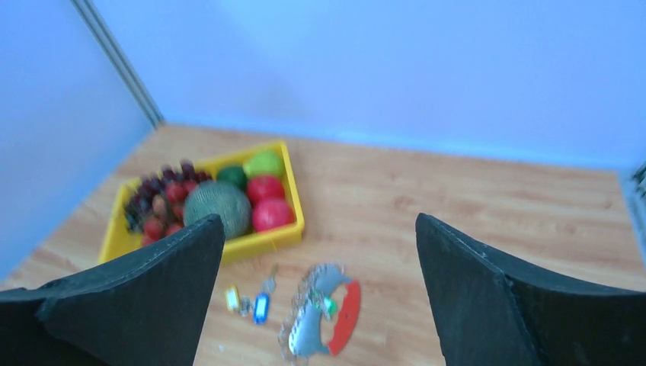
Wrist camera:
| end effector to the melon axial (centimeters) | 25.3 |
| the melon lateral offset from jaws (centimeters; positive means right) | -17.1 |
